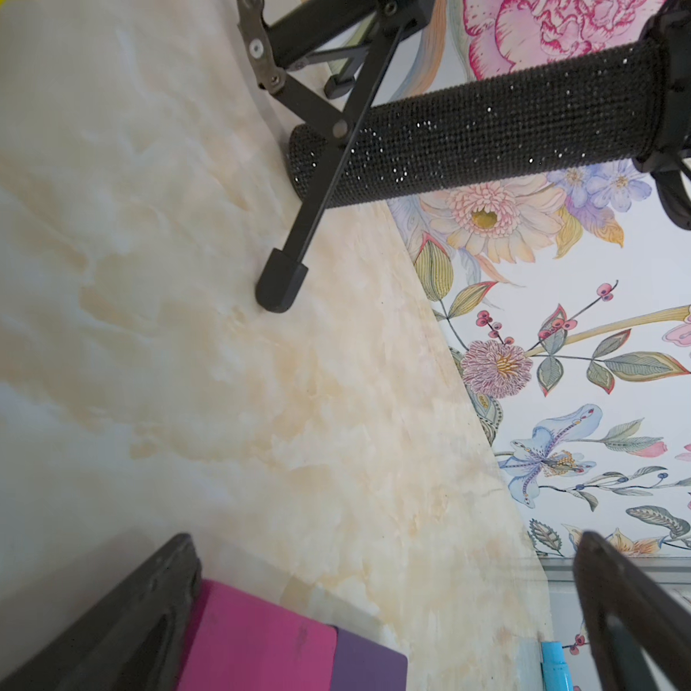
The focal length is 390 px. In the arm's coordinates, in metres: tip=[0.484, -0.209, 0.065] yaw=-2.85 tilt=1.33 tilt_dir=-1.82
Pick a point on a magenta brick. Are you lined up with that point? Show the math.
Magenta brick: at (259, 640)
Going straight down, the gripper lands at: (224, 559)
Error right in the image: about 0.004 m
Error up in the image: about -0.018 m
Image right, in the arm's axes = (cos(yaw), sin(yaw)) = (cos(-2.85), sin(-2.85)) = (-0.958, -0.287)
Image up, in the arm's axes = (-sin(yaw), cos(yaw)) = (0.287, -0.958)
Move = error right * image right + error up * image up = 0.004 * (-0.958, -0.287) + (-0.018) * (0.287, -0.958) = (-0.009, 0.016) m
Goal = tip + move = (0.484, -0.209) + (-0.009, 0.016) = (0.475, -0.193) m
Distance to move = sqrt((-0.009)^2 + 0.016^2) = 0.018 m
Lined up (within 0.02 m)? 0.018 < 0.02, so yes
